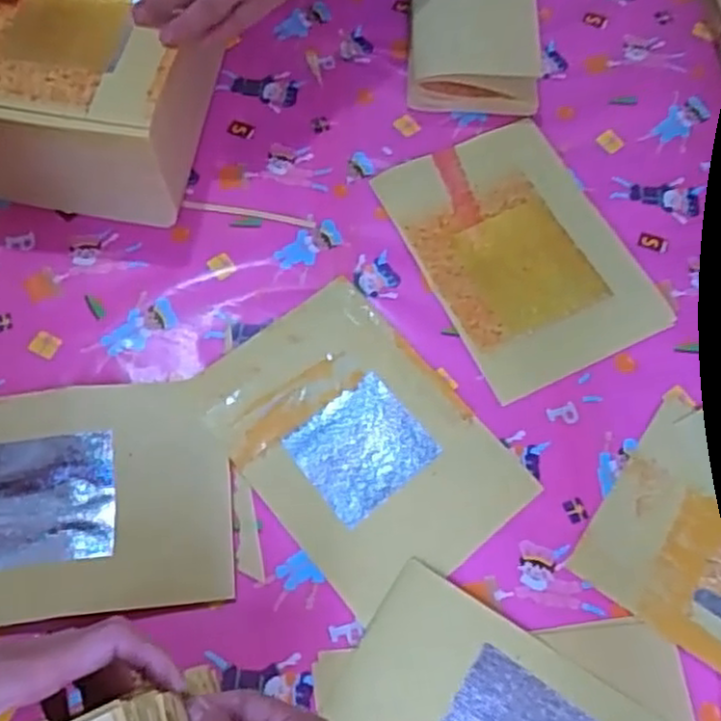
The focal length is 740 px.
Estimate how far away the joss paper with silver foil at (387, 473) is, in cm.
54.7
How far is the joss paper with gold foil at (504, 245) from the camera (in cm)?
61.5
